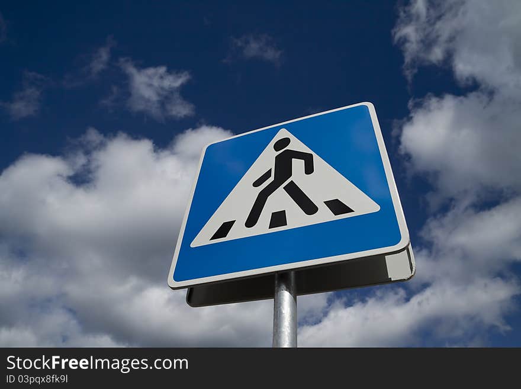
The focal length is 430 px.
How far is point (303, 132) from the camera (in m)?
1.566
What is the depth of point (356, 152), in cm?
141.3
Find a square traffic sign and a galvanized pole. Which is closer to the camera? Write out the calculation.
Square traffic sign: pixel (290, 201), depth ≈ 132.2 cm
Galvanized pole: pixel (285, 311), depth ≈ 112.5 cm
Comparison: 112.5 < 132.2
Closer to the camera: galvanized pole
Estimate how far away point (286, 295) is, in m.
1.160
